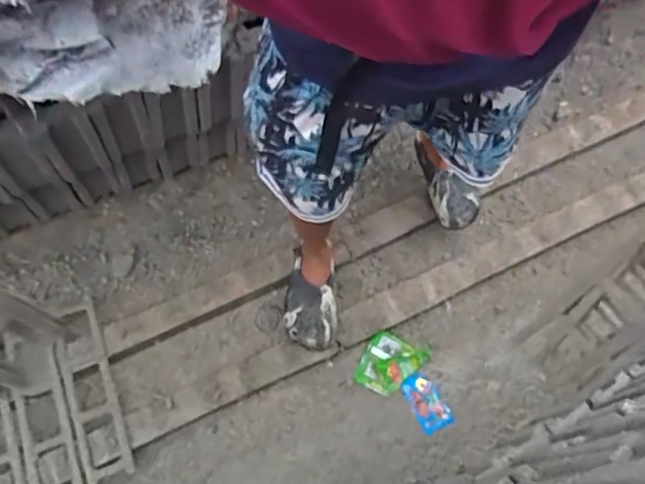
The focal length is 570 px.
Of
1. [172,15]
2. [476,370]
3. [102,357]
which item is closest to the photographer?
[172,15]

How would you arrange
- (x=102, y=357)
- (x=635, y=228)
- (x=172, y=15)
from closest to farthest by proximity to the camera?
(x=172, y=15)
(x=102, y=357)
(x=635, y=228)

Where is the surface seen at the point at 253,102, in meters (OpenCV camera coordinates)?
(-0.087, -0.177, 0.713)

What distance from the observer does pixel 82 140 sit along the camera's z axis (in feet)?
3.404

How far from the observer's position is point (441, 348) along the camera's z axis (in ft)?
4.329

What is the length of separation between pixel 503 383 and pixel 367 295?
0.363 metres

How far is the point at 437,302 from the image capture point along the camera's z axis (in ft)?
4.398

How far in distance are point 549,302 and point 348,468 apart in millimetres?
640

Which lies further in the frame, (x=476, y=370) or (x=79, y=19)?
(x=476, y=370)

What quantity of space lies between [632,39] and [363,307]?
4.307 ft

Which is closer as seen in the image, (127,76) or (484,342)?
(127,76)

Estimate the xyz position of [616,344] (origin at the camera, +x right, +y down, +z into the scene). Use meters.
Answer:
(0.362, 0.126, 0.714)

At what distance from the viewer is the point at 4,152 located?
94.8 centimetres

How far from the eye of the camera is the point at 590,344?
30.01 inches

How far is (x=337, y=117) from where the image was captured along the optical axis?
65.5 cm

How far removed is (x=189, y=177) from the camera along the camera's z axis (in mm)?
1432

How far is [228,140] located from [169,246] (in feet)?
0.967

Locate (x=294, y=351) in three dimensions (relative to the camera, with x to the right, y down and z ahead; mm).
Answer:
(-60, 234, 1212)

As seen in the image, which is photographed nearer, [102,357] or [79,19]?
[79,19]

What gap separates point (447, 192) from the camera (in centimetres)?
132.0

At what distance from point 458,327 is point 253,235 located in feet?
1.767

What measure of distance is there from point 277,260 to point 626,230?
946 millimetres

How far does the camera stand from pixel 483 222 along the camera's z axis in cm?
146.3
